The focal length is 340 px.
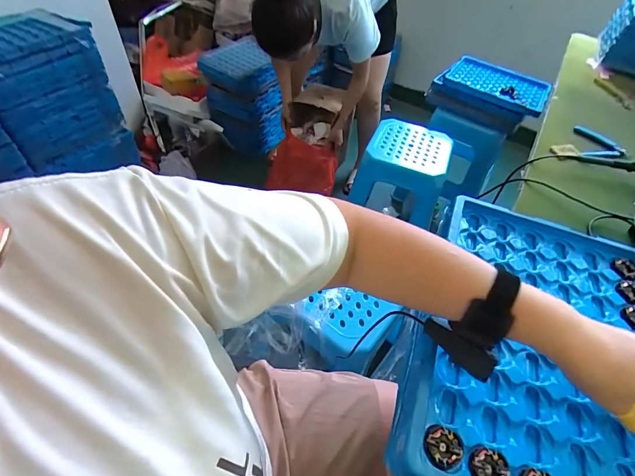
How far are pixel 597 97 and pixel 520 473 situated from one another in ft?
3.146

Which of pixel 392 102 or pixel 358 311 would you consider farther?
pixel 392 102

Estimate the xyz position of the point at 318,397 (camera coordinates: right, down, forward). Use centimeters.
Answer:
(0.2, 24.1, 51.1)

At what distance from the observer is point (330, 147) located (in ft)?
4.750

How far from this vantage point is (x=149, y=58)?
6.370 ft

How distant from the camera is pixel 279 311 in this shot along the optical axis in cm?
77.9

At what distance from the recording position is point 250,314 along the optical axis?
0.857 ft

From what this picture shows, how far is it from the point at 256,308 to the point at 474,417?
238 millimetres

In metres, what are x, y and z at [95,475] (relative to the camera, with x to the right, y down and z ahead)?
(-0.109, 0.117, 0.167)

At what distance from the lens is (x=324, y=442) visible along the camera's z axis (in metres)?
0.478

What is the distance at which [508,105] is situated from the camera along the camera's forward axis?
4.141ft

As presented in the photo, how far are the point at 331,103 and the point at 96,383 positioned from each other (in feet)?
4.473

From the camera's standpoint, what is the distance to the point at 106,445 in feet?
0.557

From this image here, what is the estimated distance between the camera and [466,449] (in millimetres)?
304

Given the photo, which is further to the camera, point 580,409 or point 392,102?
point 392,102

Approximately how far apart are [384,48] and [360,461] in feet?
4.378

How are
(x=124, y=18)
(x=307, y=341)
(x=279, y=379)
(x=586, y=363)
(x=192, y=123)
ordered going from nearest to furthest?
(x=586, y=363) < (x=279, y=379) < (x=307, y=341) < (x=192, y=123) < (x=124, y=18)

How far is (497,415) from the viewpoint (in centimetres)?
32.7

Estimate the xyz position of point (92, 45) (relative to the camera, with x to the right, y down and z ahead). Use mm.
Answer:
(-746, -639, 1121)

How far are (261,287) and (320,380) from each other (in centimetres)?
35.7

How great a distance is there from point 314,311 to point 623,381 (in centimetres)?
56.5

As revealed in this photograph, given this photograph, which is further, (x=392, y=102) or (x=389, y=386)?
(x=392, y=102)

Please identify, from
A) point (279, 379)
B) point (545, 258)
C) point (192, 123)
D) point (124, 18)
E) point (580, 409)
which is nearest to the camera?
point (580, 409)
